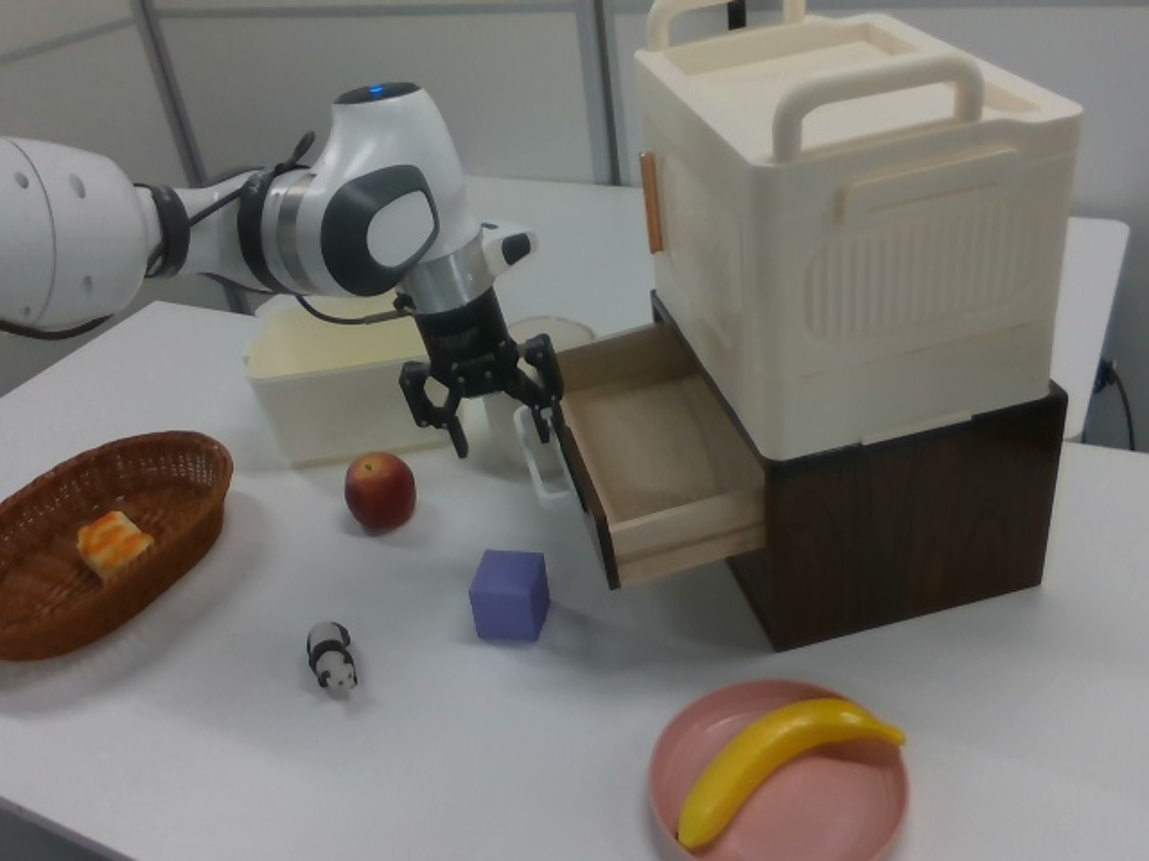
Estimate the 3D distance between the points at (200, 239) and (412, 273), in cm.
16.5
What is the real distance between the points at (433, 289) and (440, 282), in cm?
0.9
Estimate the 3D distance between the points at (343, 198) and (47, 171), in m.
0.226
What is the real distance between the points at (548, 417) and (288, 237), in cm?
31.3
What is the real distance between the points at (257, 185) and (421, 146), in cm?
12.7
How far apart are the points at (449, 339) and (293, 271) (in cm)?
16.3
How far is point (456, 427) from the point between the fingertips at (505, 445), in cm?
5.0
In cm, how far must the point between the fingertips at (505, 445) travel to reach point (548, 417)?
5.6
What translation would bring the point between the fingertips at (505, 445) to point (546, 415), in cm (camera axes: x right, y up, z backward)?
4.0, 2.9, 3.0
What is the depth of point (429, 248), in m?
0.871
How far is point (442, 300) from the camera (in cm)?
89.8
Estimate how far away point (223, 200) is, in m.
0.826
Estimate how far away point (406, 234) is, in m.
0.810
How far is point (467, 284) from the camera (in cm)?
89.9
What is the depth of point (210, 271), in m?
0.837
